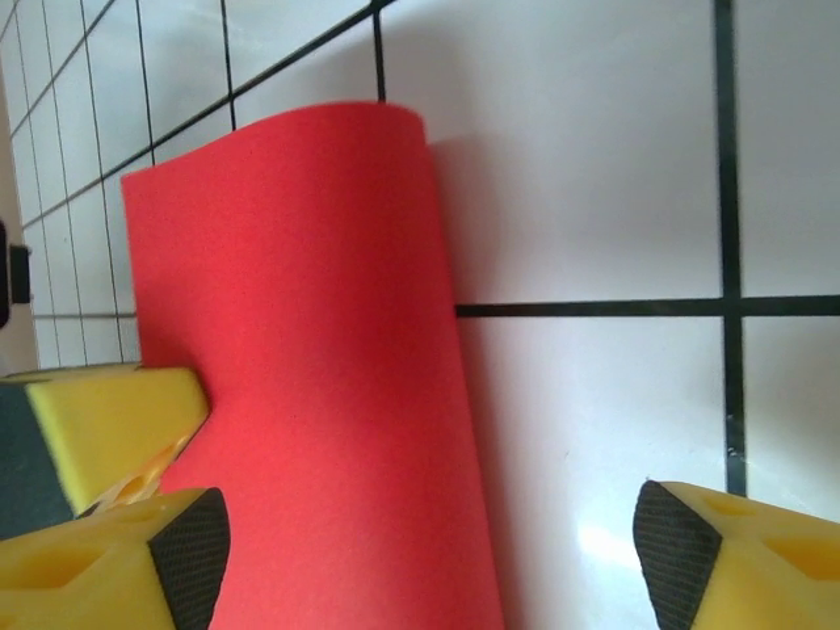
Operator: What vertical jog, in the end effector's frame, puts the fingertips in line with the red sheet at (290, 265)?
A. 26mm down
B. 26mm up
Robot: B
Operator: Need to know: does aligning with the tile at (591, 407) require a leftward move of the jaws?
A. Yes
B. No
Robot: B
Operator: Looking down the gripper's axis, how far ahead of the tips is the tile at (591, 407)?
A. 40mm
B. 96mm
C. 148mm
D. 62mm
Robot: A
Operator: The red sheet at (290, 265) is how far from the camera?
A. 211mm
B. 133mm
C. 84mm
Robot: B
